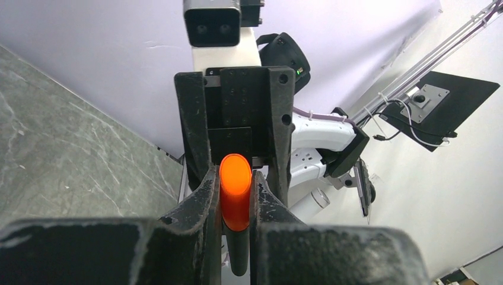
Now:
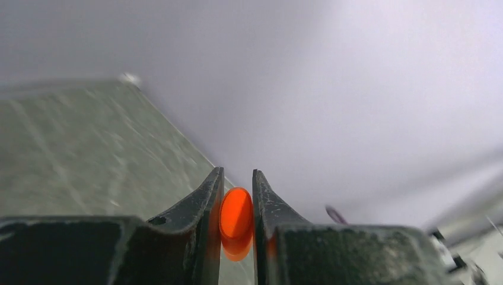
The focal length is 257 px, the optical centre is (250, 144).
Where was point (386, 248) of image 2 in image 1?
on the gripper
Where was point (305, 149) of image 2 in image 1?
[183, 60]
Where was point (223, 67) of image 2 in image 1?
out of view
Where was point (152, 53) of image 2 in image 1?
out of view
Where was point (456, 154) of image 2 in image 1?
[338, 51]
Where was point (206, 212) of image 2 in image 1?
on the gripper
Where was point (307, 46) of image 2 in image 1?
out of view
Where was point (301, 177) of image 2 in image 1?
hidden
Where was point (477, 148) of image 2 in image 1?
[355, 42]
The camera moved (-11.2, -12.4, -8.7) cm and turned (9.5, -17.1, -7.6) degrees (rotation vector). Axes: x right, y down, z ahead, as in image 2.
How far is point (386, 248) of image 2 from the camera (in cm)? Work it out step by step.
Match in image 1: it moves with the camera, so can't triangulate
Depth by eye ≈ 3.3 cm
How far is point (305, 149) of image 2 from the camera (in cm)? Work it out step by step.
Match in image 1: (183, 60)
Lens distortion: small
With the camera's turn undone = (183, 60) rotated by (-9.5, 17.1, 7.6) degrees = (270, 104)
Disparity in y = 104 − 149 = -45 px
Pixels from centre = 104 − 144 = -40 px
Depth = (focal length × move down − pixels from centre × move ahead) ÷ disparity = (257 × (-12.4) − (-40) × (-8.7)) ÷ (-45) = (-3186.8 − 348) ÷ (-45) = -3534.8 ÷ (-45) = 78.6 cm
